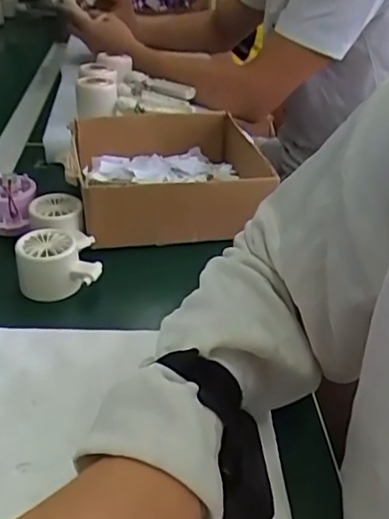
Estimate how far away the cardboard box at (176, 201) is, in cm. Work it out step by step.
Edges: (81, 196), (280, 179)
Physical size ≈ 23.2 cm
Apparent size = √((280 − 81)² + (196 − 179)²) = 200 px
Focal length ≈ 570 px
Depth = focal length × physical size / apparent size = 570 × 23.2 / 200 = 66.1 cm
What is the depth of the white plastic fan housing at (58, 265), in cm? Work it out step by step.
Edges: (16, 265), (102, 265)
Physical size ≈ 8.1 cm
Apparent size = 102 − 16 = 86 px
Depth = focal length × physical size / apparent size = 570 × 8.1 / 86 = 53.7 cm
